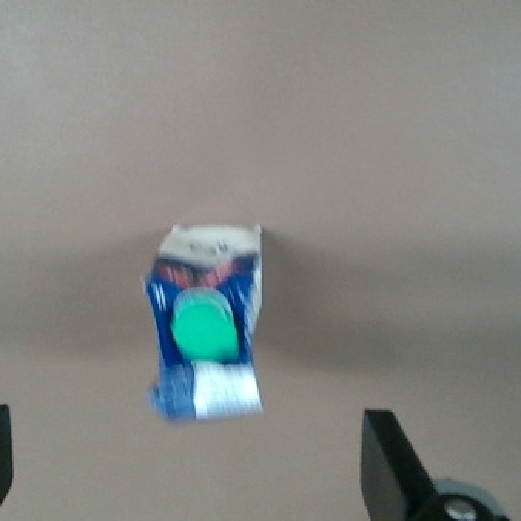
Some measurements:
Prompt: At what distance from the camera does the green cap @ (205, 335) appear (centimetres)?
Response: roughly 30.6 centimetres

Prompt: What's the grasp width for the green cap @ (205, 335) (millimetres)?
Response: roughly 33 millimetres

